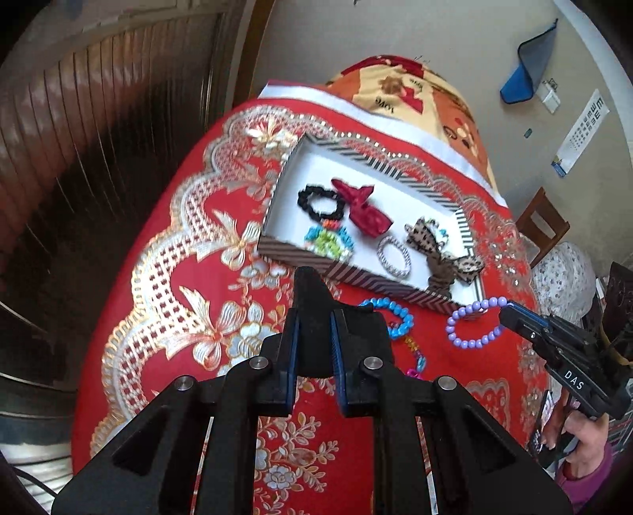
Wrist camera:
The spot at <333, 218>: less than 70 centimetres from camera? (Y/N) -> Y.
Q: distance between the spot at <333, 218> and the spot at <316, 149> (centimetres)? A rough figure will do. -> About 15 centimetres.
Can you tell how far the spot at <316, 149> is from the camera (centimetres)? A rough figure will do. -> About 37 centimetres.
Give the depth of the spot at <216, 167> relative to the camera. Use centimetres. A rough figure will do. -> About 30 centimetres.
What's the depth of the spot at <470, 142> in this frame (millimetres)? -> About 534 millimetres.
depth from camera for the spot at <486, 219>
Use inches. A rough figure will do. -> About 19 inches.
